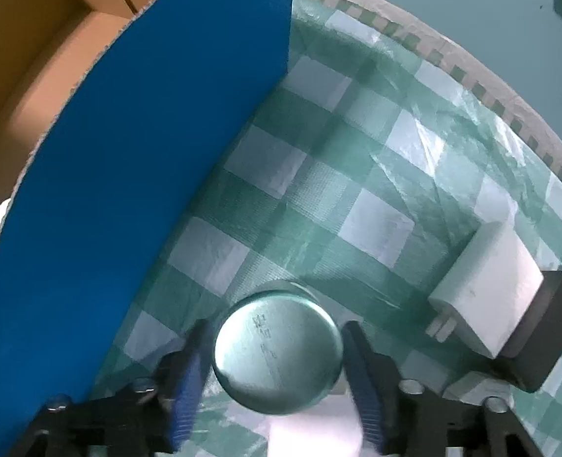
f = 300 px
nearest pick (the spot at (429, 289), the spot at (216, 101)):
the spot at (216, 101)
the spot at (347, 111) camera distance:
164 mm
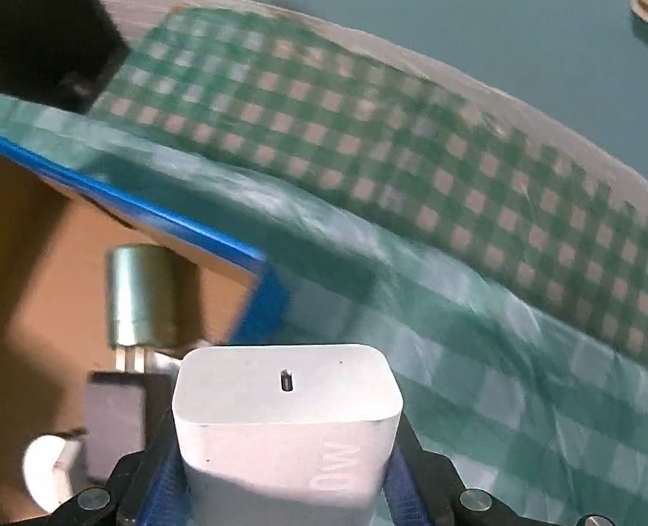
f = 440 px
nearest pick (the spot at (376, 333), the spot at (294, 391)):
the spot at (294, 391)
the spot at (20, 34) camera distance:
680 mm
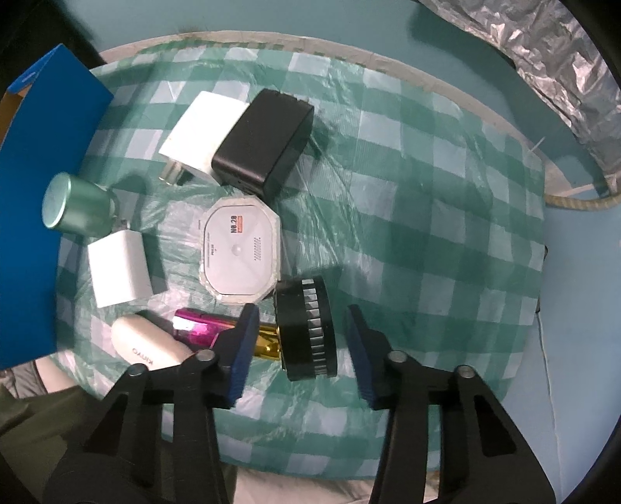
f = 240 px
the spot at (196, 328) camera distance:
148 mm
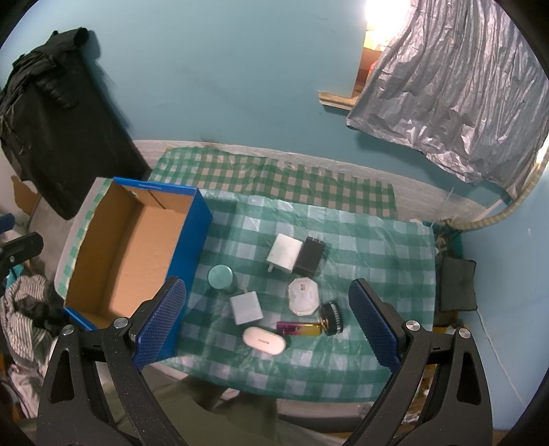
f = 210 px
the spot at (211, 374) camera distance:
306 mm
